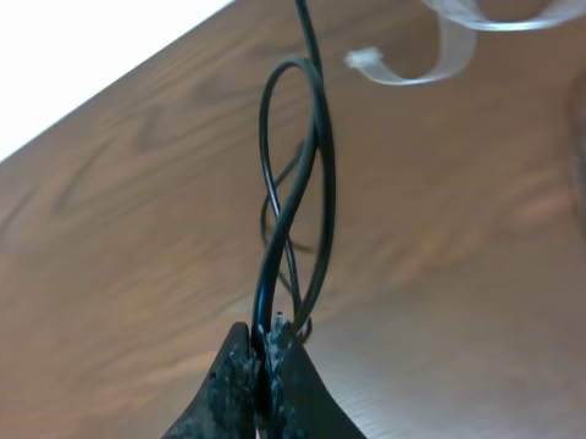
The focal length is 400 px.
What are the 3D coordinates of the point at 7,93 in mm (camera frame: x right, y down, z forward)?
(-308, -137, 395)

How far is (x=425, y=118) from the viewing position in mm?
386

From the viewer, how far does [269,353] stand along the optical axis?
8.0 centimetres

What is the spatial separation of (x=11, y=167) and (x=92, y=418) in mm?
330

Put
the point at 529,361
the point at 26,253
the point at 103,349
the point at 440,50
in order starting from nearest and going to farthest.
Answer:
the point at 529,361, the point at 440,50, the point at 103,349, the point at 26,253

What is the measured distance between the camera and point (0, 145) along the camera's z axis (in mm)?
459

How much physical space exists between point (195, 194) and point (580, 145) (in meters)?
0.355

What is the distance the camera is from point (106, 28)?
1.269 ft

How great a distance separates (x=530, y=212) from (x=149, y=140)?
0.386 metres

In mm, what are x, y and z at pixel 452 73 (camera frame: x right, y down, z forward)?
(148, -137, 386)

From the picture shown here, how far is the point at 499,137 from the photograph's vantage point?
372 millimetres

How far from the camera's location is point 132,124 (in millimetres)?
449

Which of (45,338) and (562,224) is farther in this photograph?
(45,338)

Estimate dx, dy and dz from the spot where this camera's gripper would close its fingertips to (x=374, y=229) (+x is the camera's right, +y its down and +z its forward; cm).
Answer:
(8.6, -2.5, 28.9)

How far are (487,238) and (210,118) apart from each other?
0.975ft

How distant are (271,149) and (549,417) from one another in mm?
335

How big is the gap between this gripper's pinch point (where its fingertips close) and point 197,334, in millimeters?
335

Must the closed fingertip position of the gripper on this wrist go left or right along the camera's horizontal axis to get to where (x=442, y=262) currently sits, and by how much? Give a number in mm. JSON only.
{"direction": "right", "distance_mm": 143}

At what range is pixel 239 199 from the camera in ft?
1.355

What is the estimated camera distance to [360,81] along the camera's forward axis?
40.2cm

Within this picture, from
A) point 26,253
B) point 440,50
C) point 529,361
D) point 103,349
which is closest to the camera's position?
point 529,361

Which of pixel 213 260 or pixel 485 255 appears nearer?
pixel 485 255

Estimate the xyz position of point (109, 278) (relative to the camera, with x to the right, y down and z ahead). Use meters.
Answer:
(-0.210, 0.068, 0.433)

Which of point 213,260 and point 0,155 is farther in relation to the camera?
point 0,155

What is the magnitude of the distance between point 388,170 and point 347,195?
45mm

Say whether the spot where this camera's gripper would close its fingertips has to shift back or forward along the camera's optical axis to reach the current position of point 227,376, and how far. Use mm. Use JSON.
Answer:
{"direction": "back", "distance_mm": 22}

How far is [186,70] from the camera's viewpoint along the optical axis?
1.453 feet
